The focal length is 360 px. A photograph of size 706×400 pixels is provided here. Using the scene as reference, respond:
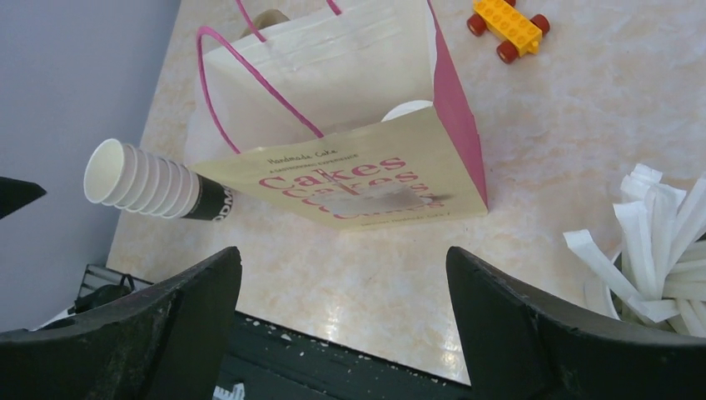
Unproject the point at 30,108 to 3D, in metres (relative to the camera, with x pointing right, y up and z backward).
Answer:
(-0.625, 0.181, -0.688)

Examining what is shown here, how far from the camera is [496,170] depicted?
45.2 centimetres

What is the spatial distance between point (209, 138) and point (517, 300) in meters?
0.296

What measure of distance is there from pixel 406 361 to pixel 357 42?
1.215ft

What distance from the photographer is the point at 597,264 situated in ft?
0.744

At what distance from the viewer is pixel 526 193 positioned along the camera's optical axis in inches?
16.93

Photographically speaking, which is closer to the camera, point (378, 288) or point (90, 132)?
point (378, 288)

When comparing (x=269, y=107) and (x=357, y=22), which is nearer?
(x=357, y=22)

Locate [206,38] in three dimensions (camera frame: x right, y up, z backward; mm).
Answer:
(-323, 361, -789)

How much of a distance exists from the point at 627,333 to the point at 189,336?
10.1 cm

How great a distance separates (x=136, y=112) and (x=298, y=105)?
0.662m

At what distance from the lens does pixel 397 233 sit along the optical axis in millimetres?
493

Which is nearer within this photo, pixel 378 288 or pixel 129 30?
pixel 378 288

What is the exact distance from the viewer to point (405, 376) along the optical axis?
445 mm

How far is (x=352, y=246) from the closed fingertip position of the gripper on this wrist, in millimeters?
372

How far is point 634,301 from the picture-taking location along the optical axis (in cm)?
24.6

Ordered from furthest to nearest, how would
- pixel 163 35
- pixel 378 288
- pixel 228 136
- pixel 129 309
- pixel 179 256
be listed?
pixel 163 35, pixel 179 256, pixel 378 288, pixel 228 136, pixel 129 309

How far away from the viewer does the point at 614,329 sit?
0.226 feet

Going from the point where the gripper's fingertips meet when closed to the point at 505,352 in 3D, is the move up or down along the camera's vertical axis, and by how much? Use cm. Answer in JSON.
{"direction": "down", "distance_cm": 1.9}

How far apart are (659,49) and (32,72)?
1007 mm

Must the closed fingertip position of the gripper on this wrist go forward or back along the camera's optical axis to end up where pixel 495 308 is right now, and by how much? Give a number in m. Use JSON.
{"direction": "back", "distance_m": 0.050}

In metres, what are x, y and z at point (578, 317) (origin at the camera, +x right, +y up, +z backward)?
(0.049, -0.025, -0.078)

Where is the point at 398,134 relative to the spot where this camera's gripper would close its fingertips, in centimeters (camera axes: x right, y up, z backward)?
(3.4, 6.5, -9.1)

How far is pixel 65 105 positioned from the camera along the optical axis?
2.418ft

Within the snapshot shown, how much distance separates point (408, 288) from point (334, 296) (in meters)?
0.111

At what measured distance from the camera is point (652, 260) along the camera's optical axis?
0.229 m

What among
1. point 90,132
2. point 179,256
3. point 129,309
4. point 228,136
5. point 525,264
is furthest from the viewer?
point 90,132
